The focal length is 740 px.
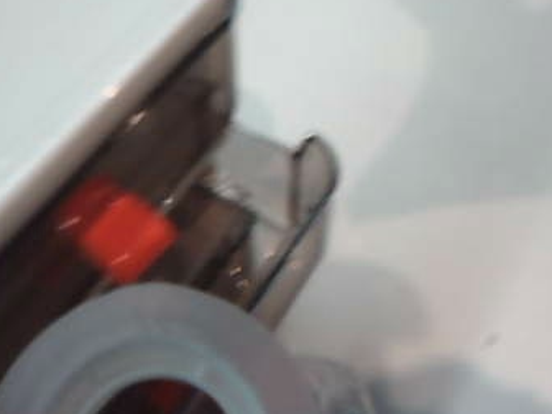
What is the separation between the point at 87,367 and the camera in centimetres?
10.2

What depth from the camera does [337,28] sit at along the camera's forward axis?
1.253ft

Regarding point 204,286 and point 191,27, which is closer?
point 191,27

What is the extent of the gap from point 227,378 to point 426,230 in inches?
8.84

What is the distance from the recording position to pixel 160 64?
0.17m

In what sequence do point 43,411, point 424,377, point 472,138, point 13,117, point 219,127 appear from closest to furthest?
point 43,411 < point 13,117 < point 219,127 < point 424,377 < point 472,138

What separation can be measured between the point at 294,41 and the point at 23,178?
25.3cm

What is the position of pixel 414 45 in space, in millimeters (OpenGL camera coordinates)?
(70, 81, -374)

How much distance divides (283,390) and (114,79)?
0.08 m

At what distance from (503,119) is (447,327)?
109 mm

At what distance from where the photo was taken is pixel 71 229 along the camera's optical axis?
17.0cm

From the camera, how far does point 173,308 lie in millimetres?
108

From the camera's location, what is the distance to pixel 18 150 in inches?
5.82

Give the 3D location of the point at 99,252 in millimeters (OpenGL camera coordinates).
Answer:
(-41, -11, -173)

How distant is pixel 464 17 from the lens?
38.4 centimetres

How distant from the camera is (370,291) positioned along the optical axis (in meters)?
0.30

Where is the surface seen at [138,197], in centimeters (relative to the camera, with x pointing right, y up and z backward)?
(-3.5, 0.2, -18.9)

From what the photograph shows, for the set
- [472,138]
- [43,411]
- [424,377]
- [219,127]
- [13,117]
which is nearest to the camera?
[43,411]

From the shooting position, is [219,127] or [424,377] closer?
[219,127]

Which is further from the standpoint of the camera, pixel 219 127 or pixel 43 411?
pixel 219 127

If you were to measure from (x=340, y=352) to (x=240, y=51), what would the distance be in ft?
0.54

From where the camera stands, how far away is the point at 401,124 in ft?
1.14
